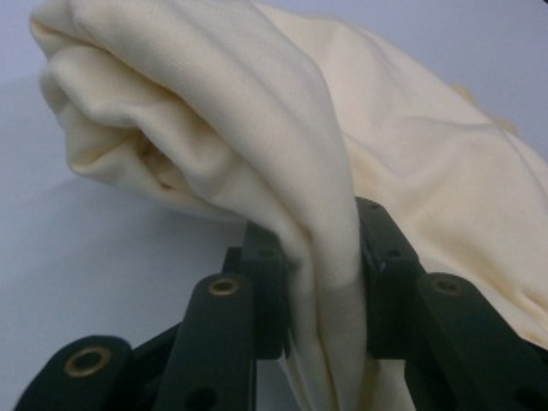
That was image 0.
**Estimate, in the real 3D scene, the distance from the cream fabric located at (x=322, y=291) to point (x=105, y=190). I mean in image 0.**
98 millimetres

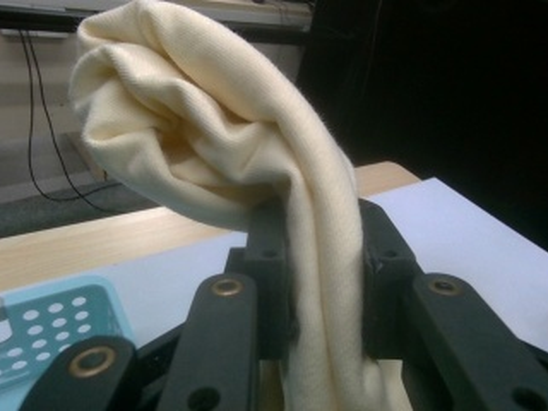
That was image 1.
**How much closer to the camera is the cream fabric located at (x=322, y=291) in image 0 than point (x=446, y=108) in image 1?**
1121 millimetres

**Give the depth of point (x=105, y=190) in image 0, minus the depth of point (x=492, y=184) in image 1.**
-932 millimetres

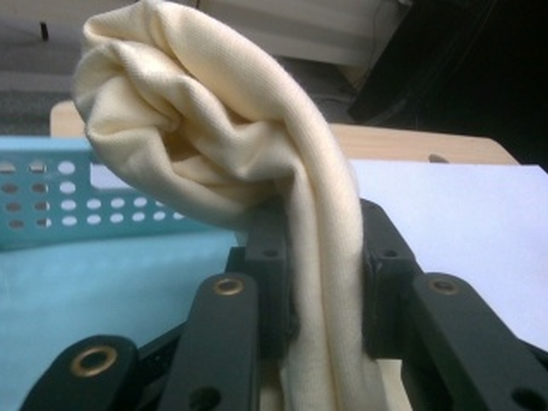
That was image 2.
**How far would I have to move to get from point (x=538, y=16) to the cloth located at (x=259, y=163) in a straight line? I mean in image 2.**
1492 millimetres

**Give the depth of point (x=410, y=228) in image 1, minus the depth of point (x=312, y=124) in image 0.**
479 millimetres

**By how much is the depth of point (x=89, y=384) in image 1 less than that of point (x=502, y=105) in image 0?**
200 millimetres

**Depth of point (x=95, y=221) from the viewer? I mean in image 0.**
132 millimetres

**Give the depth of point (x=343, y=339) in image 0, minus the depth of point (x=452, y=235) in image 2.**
-368 millimetres

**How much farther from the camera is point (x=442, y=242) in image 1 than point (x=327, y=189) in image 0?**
473 millimetres

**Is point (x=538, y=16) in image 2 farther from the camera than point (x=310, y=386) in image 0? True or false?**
true

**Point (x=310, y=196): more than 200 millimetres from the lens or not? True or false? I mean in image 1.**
false

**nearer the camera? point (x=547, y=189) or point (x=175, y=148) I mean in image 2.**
point (x=175, y=148)

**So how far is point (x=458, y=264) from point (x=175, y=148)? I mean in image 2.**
398 millimetres

